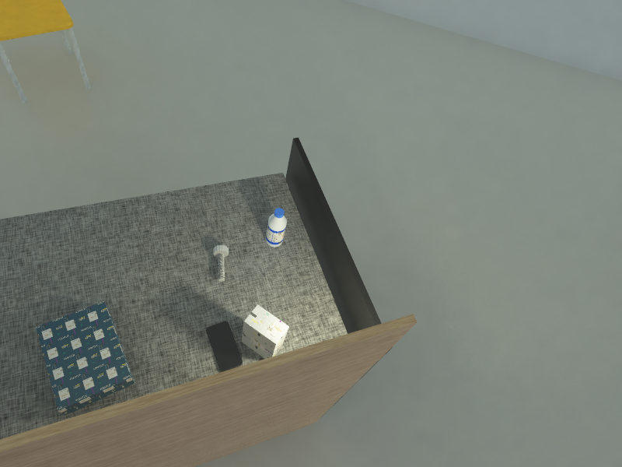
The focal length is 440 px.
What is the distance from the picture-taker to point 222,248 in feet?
4.555

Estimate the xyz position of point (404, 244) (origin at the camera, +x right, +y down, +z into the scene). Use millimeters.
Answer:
(567, 68, 2644)

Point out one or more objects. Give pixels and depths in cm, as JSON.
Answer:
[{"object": "bottle", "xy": [276, 228], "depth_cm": 138.4}, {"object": "bolt", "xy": [221, 254], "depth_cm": 139.3}, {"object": "box", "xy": [84, 357], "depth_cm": 113.5}, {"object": "phone", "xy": [224, 346], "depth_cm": 126.2}]

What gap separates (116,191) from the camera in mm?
2502

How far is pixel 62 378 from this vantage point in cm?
110.0

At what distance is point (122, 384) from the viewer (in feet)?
3.729

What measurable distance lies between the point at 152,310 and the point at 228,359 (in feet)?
0.893

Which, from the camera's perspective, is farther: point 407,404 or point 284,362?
point 407,404

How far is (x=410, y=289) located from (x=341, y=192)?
0.745m

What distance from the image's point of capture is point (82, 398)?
1.083 m

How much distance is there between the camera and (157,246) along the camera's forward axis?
4.614ft

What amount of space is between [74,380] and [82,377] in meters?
0.020

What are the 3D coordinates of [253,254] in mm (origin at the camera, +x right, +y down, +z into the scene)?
(-190, 71, 1449)

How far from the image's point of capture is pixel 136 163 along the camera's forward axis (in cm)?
263.2

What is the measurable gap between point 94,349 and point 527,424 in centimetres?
204.9

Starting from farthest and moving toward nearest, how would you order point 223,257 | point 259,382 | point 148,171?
1. point 148,171
2. point 223,257
3. point 259,382

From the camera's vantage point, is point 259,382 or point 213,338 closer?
point 259,382

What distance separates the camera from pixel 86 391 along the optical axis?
1.093m
